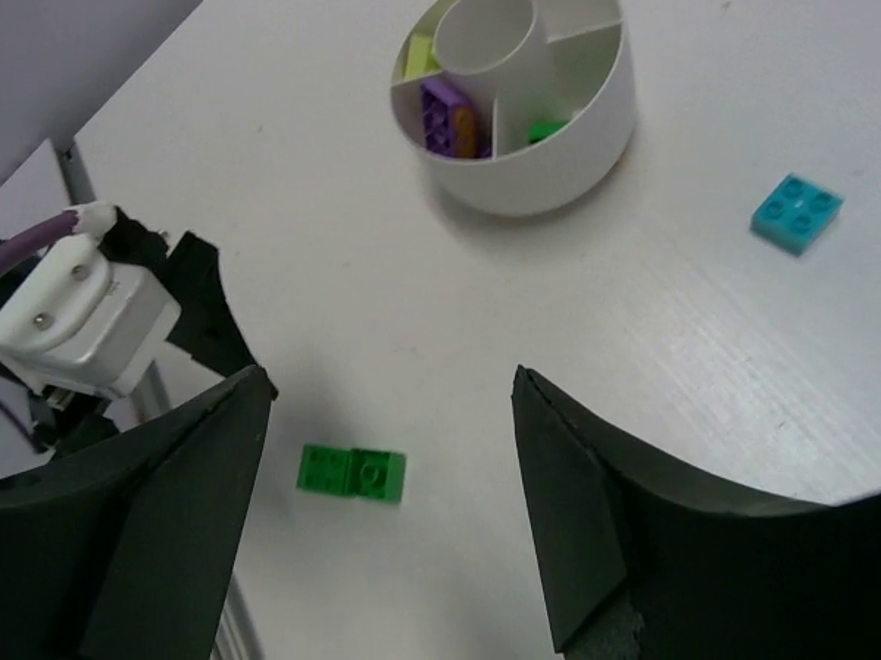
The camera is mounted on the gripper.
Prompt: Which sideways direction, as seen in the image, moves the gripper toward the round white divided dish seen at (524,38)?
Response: right

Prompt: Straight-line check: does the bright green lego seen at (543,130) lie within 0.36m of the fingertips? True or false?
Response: true

